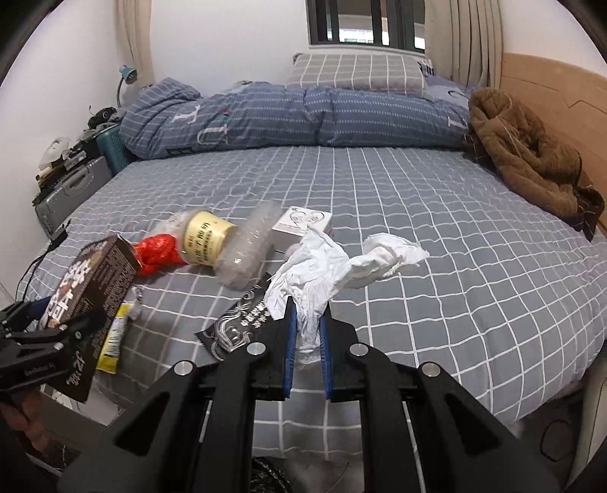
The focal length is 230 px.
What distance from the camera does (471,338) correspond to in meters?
0.21

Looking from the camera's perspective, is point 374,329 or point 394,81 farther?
point 394,81

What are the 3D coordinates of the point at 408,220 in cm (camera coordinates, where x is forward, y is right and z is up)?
(39.5, 17.9, 4.8)

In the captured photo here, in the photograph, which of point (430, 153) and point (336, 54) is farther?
point (336, 54)

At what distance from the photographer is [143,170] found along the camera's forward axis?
0.81 meters

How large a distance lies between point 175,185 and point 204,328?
1.829 feet

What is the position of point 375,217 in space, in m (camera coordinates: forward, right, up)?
(0.409, 0.119, 0.054)

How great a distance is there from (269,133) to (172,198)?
0.42 metres

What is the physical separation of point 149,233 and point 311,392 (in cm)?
43.8

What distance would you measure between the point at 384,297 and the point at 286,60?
4.176ft

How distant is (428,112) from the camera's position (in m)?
0.68

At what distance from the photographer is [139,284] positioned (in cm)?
30.6

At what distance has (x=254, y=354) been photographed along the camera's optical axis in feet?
0.23

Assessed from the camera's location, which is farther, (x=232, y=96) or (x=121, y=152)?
(x=121, y=152)

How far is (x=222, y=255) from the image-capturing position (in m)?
0.28

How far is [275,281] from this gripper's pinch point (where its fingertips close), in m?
0.03

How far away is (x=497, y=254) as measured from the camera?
0.995 feet

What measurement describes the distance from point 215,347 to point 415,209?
40.9 cm

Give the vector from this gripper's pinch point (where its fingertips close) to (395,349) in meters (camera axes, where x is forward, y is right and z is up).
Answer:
(0.088, 0.089, -0.071)

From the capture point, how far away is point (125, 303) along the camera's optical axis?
256 millimetres

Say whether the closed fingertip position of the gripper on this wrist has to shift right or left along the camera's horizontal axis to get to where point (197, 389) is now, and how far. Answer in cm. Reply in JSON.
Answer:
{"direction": "left", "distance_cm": 3.6}

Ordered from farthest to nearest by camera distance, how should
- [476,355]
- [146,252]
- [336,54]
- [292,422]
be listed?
[336,54] → [146,252] → [476,355] → [292,422]

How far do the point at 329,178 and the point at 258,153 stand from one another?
0.35 m

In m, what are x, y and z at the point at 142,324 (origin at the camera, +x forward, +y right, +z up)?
(0.246, -0.226, -0.104)

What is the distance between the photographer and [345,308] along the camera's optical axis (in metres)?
0.27

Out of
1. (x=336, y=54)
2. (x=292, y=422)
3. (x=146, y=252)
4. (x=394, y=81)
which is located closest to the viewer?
(x=292, y=422)

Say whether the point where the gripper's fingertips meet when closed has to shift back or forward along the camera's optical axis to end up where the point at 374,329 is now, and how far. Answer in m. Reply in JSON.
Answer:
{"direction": "forward", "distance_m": 0.110}
